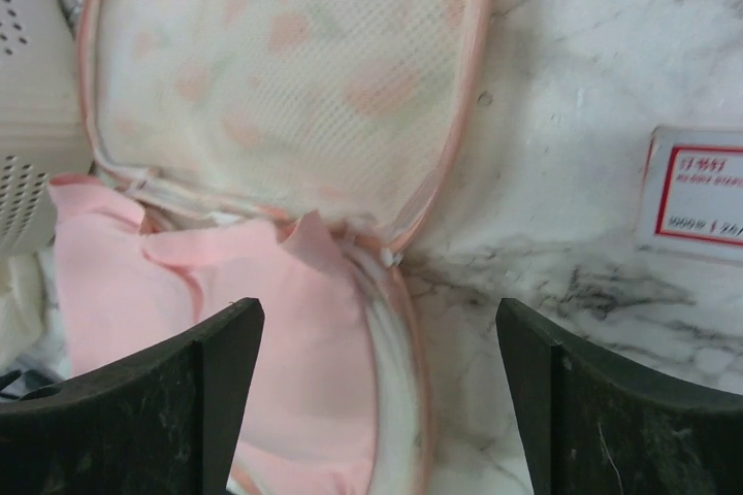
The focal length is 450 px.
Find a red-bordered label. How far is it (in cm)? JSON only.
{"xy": [742, 197], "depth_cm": 12.2}
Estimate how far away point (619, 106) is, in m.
0.15
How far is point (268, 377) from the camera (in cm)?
22.6
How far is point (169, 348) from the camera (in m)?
0.10
